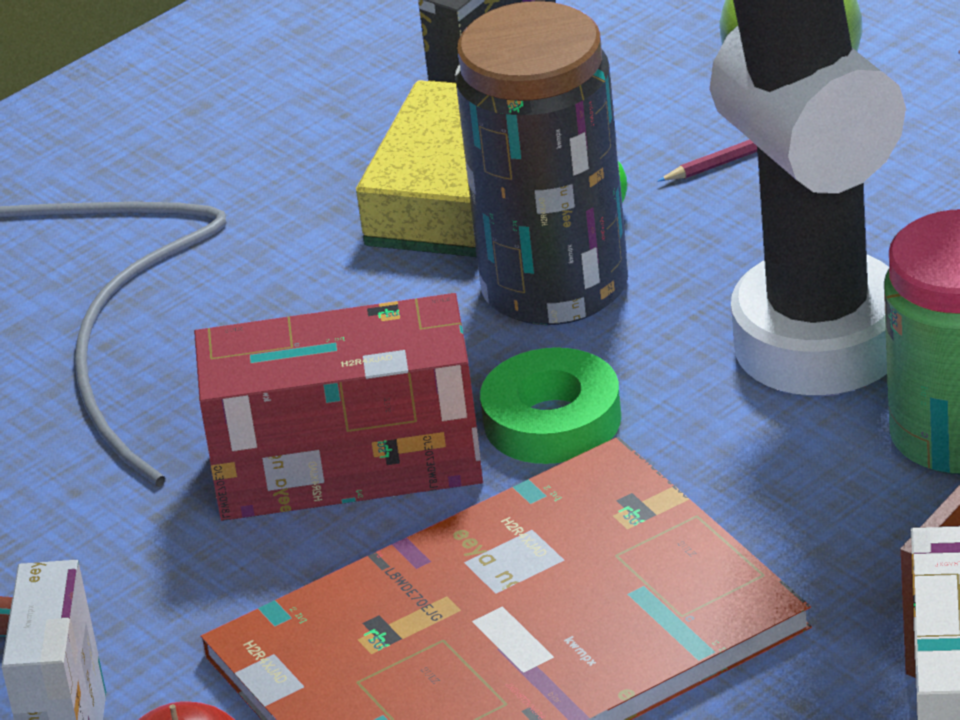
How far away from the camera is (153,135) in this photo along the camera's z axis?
6.886 feet

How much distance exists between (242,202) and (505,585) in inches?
14.84

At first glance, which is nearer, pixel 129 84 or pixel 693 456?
pixel 693 456

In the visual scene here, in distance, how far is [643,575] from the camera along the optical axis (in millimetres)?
1740

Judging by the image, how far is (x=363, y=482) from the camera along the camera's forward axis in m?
1.817

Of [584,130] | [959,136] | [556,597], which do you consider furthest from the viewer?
[959,136]

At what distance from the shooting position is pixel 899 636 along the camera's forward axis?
171.0cm

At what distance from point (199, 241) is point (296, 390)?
25.1 centimetres

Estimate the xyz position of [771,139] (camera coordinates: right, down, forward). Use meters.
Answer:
(0.137, -0.104, 1.768)

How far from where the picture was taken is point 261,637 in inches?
68.19

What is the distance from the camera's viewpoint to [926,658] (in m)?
1.467

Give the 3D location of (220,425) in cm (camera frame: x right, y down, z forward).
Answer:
(-12.3, 3.1, 178.7)

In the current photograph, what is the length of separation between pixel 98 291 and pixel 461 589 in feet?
1.114

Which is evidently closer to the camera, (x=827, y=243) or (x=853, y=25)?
(x=827, y=243)

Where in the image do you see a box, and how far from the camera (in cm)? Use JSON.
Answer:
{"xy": [52, 646], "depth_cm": 163.7}

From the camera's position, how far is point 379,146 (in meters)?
2.002

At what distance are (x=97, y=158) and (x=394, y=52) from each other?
0.184 m

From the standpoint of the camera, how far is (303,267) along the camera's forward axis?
6.510 feet
